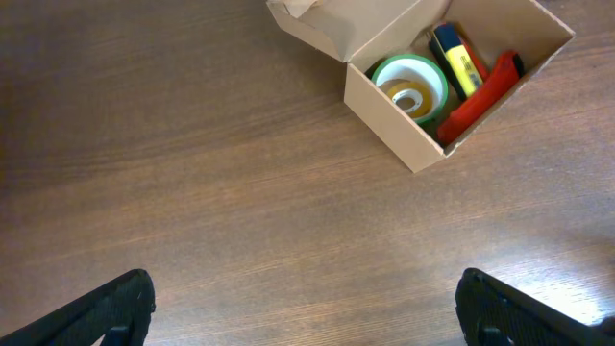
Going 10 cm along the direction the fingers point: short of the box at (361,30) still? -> Yes.
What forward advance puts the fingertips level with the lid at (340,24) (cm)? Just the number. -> 29.8
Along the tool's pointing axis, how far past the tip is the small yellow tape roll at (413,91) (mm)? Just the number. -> 336
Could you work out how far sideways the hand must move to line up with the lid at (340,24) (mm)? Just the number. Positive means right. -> 34
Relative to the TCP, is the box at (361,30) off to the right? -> Yes.
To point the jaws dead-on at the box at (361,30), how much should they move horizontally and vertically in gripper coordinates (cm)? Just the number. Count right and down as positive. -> (5.6, -6.4)
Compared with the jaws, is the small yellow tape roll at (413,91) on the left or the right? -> right
